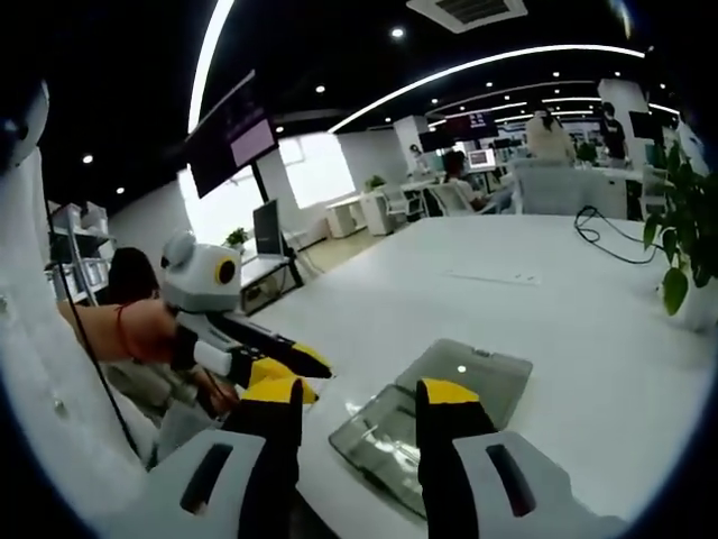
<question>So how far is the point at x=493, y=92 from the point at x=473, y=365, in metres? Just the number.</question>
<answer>6.17</answer>
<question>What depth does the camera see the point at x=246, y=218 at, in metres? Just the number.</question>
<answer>4.38</answer>
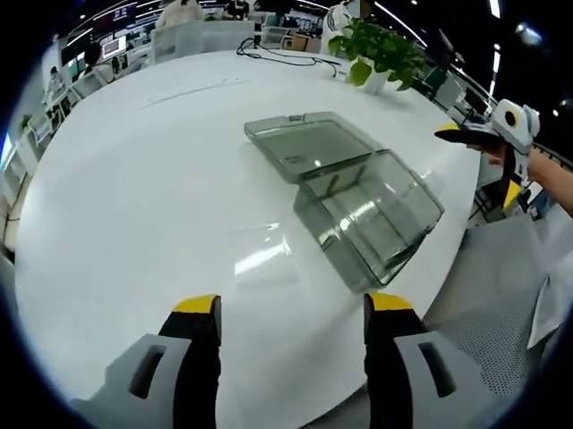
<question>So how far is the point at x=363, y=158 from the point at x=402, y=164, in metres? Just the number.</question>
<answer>0.07</answer>
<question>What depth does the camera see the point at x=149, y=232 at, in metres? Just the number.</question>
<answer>0.15</answer>
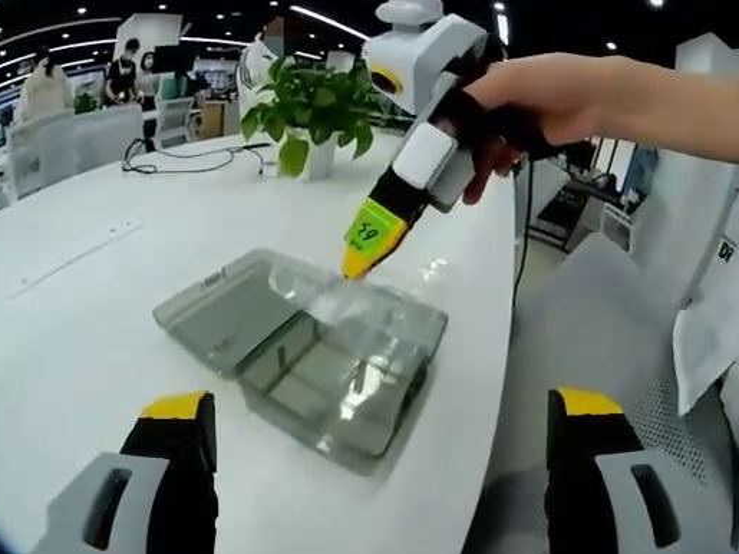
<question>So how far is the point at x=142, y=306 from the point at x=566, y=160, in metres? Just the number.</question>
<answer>3.56</answer>
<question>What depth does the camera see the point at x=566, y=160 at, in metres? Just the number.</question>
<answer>2.59</answer>
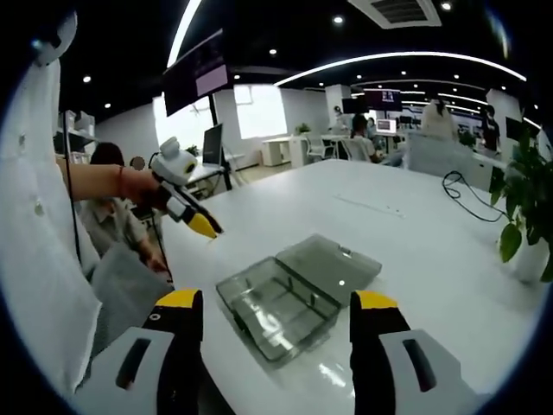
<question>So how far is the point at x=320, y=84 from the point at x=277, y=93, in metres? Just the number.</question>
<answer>1.60</answer>
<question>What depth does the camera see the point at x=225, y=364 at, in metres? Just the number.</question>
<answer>0.18</answer>
